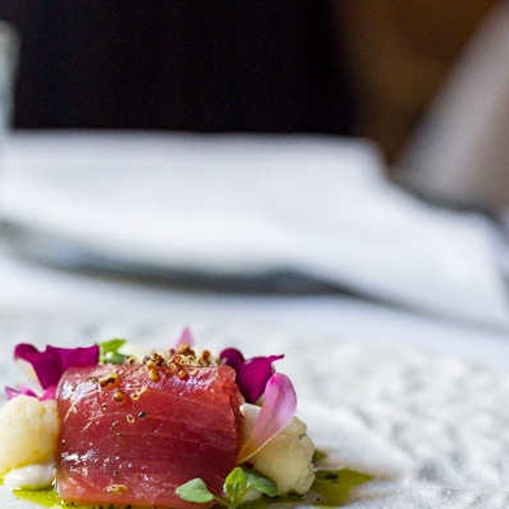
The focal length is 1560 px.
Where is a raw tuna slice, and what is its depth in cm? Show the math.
Location: (146, 434)
Edges: (57, 449), (240, 416)
Size in pixels = sqrt((240 - 57)**2 + (449 - 416)**2) = 186 px
True size ~ 4.4 cm
Depth = focal length * true size / size in pixels = 1560 * 4.4 / 186 = 36.9 cm
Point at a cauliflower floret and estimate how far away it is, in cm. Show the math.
Location: (285, 455)
Edges: (249, 404), (305, 492)
Size in pixels = sqrt((305 - 249)**2 + (492 - 404)**2) = 104 px
True size ~ 2.4 cm
Depth = focal length * true size / size in pixels = 1560 * 2.4 / 104 = 36.0 cm
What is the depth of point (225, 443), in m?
0.362
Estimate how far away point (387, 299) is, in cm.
50.7
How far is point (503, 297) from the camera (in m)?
0.485
